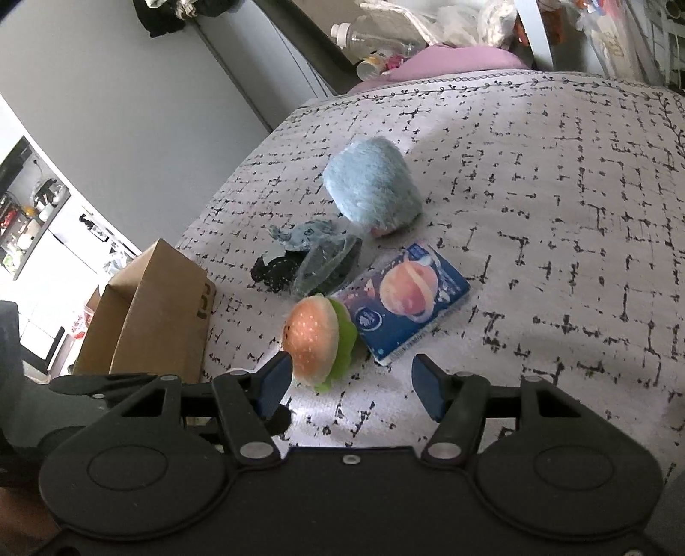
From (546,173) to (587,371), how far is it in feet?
0.553

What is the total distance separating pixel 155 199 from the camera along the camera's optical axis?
1.204m

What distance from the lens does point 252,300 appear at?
320 millimetres

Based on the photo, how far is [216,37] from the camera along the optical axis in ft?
3.569

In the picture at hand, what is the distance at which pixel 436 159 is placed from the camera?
1.026ft

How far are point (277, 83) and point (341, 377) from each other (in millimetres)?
1462

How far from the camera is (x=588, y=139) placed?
225mm

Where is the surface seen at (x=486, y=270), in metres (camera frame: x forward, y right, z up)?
(0.198, 0.089, 0.007)

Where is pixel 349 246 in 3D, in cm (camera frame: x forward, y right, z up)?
(23.5, -0.1, 2.6)

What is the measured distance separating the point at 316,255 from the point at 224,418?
0.615ft

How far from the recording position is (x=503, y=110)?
0.993 feet

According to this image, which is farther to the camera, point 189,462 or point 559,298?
point 559,298

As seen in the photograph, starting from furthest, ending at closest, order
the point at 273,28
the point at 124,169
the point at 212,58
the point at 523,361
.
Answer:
the point at 212,58, the point at 124,169, the point at 273,28, the point at 523,361

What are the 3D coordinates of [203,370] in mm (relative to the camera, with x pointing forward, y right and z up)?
(302, -156, -93)

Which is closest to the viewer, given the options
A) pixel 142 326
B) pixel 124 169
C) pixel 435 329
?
pixel 435 329

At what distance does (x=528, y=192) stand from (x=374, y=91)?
372 mm

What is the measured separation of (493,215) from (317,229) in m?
0.167

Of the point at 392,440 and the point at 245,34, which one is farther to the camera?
the point at 245,34

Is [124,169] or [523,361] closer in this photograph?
[523,361]

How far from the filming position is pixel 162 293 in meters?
0.283

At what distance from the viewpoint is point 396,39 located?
0.593 m

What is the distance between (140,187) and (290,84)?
806mm

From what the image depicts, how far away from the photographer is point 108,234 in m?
1.254
